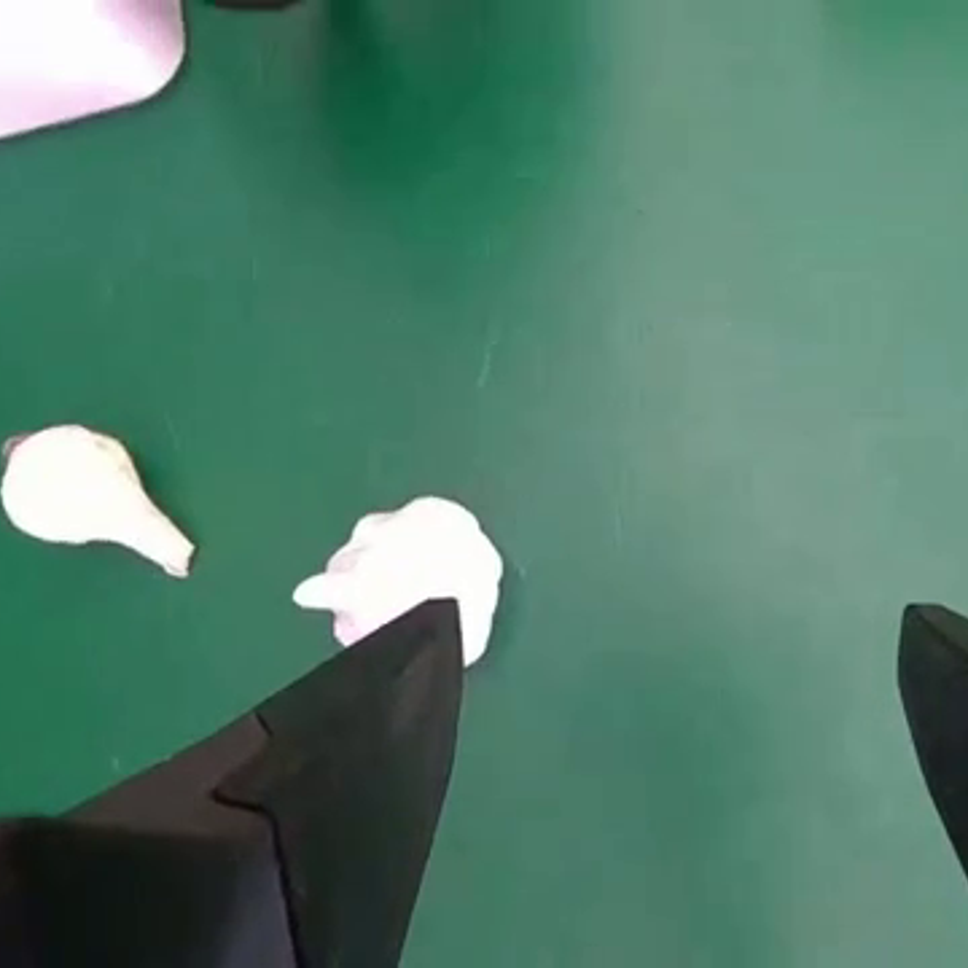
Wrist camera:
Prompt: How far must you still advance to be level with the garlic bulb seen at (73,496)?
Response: For the fingertips to be even with the garlic bulb seen at (73,496), the arm must advance 0.172 m.

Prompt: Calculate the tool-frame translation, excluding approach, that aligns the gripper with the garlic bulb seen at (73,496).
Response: Aligning the claw with the garlic bulb seen at (73,496) in the gripper's own frame takes 0.186 m to the left and 0.048 m down.

